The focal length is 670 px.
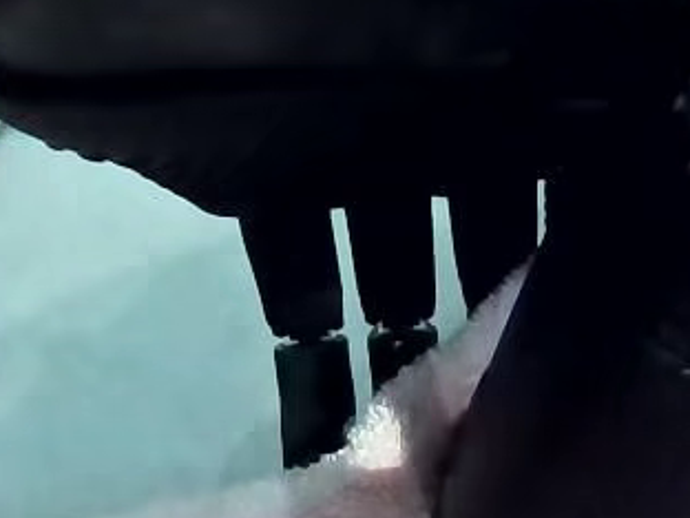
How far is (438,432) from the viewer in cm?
9.4

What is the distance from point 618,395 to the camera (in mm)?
54

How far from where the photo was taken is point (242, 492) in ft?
0.392

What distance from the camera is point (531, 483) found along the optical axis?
63mm

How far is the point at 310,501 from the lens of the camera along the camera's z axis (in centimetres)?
10.8

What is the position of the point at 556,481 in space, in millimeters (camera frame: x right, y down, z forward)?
(20, 21, 61)

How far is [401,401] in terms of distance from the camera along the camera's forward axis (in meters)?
0.100

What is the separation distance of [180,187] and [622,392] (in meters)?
0.052

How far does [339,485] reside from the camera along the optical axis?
106 mm

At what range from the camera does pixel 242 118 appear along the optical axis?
6.6 cm

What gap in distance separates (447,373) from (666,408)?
4.6cm

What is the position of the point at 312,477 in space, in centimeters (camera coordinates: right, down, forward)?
(-0.6, 3.6, 10.9)

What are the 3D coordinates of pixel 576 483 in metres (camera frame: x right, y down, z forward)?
(0.022, 0.021, 0.059)

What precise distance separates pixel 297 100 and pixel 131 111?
1.5 cm

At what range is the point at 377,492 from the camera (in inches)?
4.00
